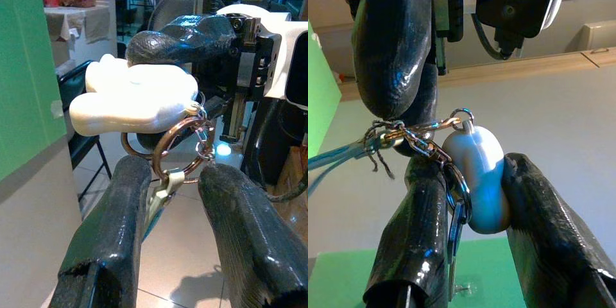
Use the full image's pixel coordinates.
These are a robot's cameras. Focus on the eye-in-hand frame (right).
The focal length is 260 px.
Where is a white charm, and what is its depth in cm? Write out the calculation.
Position in the image: (479, 176)
Opposite edges: (464, 125), (500, 231)
Size in pixels = sqrt((500 - 464)^2 + (231 - 125)^2) = 112 px
Physical size ≈ 3.9 cm
Distance = focal length * physical size / size in pixels = 260 * 3.9 / 112 = 9.1 cm
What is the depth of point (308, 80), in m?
0.829
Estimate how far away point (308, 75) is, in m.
0.836
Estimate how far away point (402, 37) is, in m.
0.073
